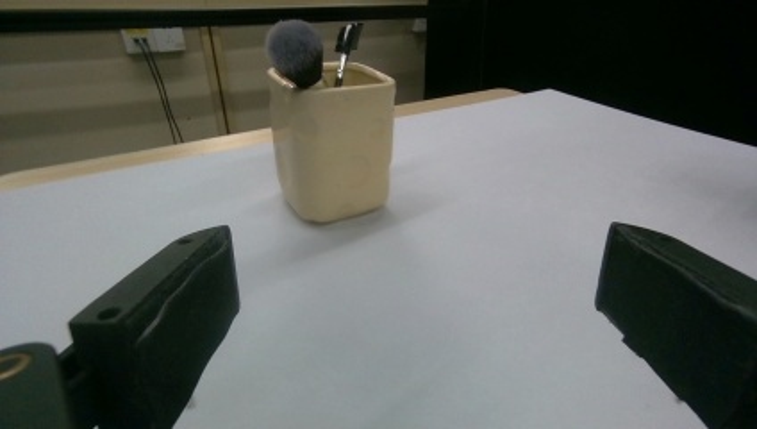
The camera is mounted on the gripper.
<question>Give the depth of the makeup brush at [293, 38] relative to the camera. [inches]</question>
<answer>Roughly 8.7 inches.</answer>
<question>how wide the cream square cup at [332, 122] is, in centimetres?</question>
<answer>Best guess: 9.1 centimetres.</answer>
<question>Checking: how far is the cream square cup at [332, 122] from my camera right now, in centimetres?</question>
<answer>26.6 centimetres or so.</answer>
